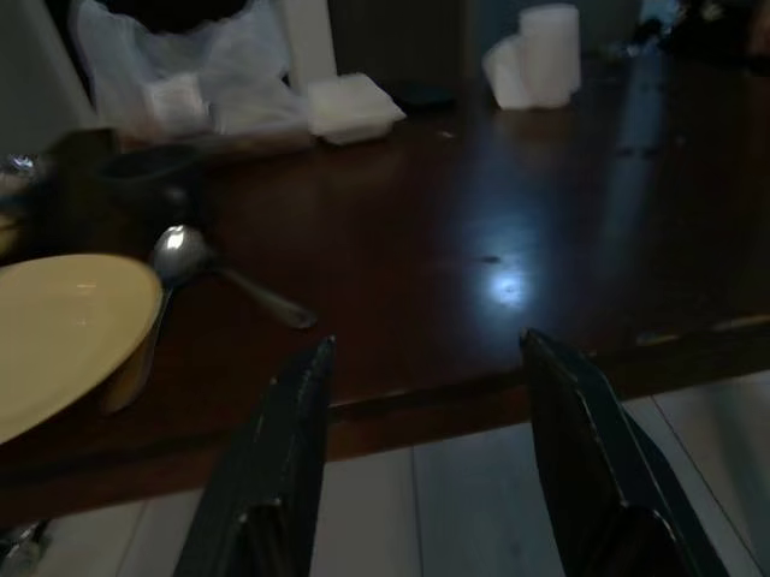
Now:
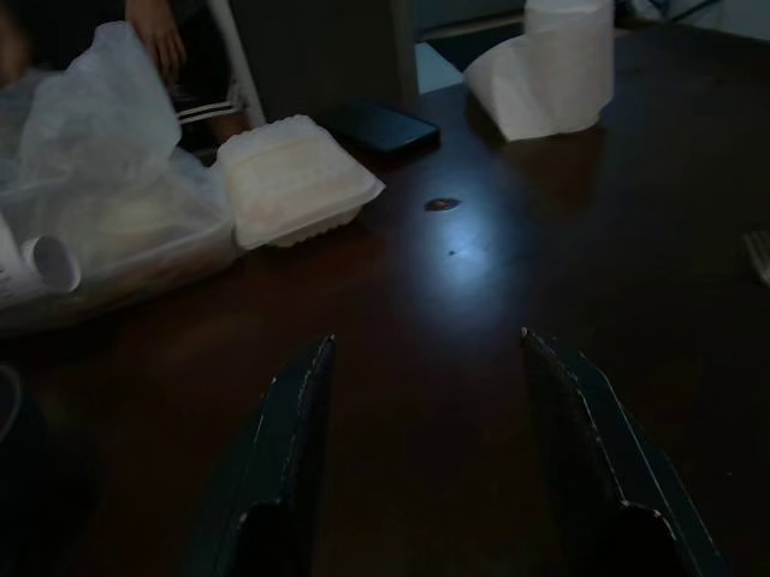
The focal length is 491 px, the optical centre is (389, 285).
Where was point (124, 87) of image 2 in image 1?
[263, 31]
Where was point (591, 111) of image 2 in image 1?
[561, 94]
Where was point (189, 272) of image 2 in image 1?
[278, 145]
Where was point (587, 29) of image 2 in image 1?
[557, 34]
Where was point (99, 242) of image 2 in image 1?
[234, 113]
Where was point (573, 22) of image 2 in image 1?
[548, 29]
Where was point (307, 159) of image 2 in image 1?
[360, 93]
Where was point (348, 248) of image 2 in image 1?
[374, 146]
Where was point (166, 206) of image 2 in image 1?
[273, 101]
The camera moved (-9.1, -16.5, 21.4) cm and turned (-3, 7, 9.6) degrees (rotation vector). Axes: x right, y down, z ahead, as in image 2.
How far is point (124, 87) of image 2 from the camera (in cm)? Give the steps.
In image 1: (263, 31)
Lens distortion: small
Corrected for the turn = (263, 31) rotated by (3, -7, -9.6) degrees = (145, 17)
Disparity in y = 17 - 87 = -70 px
Pixels from centre = 17 - 285 = -268 px
Depth = (focal length · move down - pixels from centre · move ahead) / disparity = (491 · (-16.5) - (-268) · 21.4) / (-70) = (-8101.5 - (-5735.2)) / (-70) = -2366.3 / (-70) = 33.8 cm
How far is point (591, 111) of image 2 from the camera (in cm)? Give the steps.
In image 1: (561, 94)
Lens distortion: small
Corrected for the turn = (561, 94) rotated by (3, -7, -9.6) degrees = (464, 49)
Disparity in x = 464 - 591 = -127 px
Pixels from centre = 464 - 389 = 75 px
Depth = (focal length · move right - pixels from centre · move ahead) / disparity = (491 · (-9.1) - 75 · 21.4) / (-127) = (-4468.1 - 1605) / (-127) = -6073.1 / (-127) = 47.8 cm
